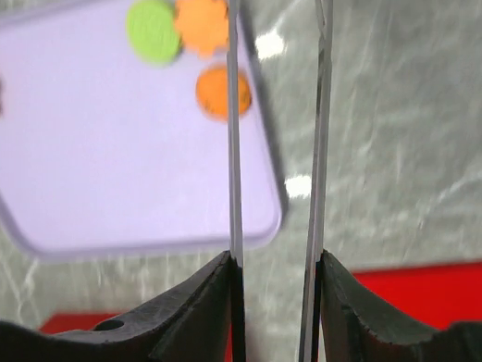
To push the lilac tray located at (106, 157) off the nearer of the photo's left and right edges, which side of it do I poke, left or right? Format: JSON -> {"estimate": "right"}
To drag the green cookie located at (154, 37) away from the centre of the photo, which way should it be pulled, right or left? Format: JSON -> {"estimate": "left"}
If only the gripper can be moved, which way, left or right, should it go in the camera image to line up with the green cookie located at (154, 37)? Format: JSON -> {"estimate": "left"}
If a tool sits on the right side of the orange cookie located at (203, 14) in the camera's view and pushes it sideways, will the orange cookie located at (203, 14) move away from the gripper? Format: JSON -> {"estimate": "yes"}
